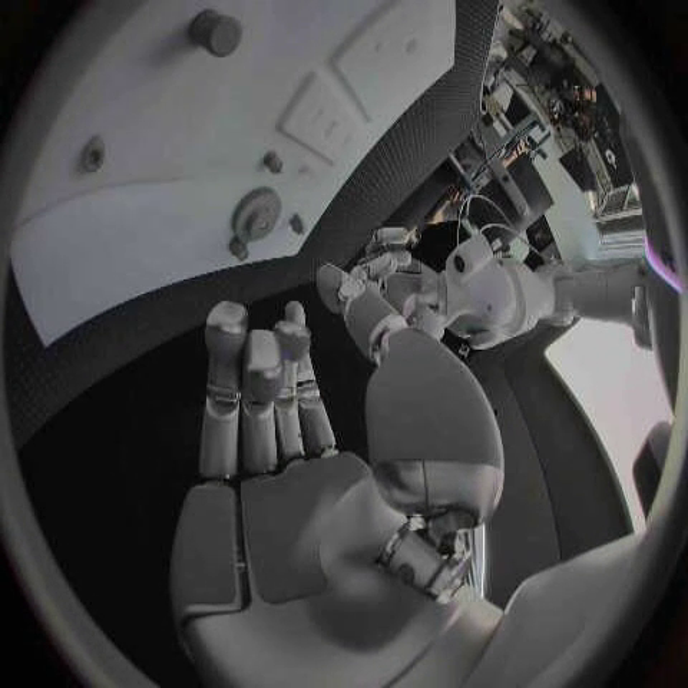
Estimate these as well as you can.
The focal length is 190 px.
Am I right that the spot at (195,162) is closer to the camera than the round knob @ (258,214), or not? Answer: Yep.
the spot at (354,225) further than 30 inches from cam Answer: Nope.
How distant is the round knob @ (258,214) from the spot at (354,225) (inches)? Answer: 13.3 inches
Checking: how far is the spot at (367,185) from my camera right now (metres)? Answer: Somewhere near 0.328 metres.
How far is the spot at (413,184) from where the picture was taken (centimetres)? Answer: 47.7 centimetres, roughly.
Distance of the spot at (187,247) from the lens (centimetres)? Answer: Roughly 14.9 centimetres from the viewpoint.
